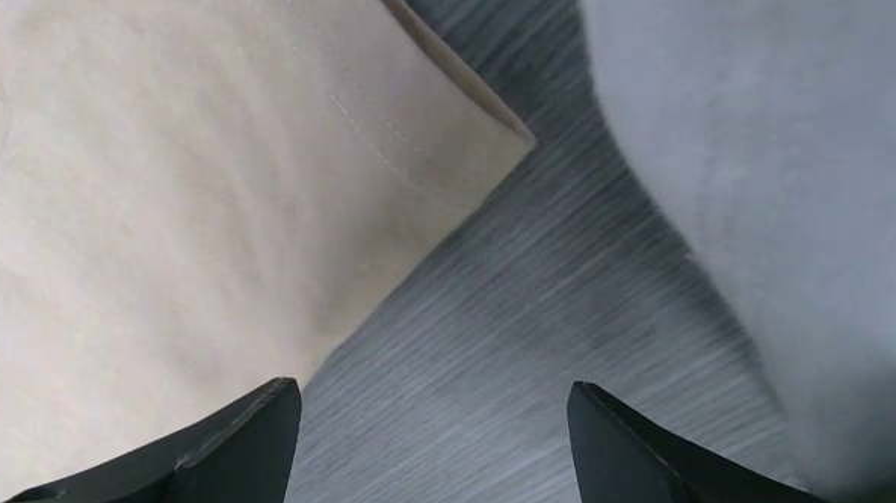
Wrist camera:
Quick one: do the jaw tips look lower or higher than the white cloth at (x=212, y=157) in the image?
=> Lower
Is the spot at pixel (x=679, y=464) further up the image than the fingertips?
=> No
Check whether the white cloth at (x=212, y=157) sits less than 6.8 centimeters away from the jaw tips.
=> No
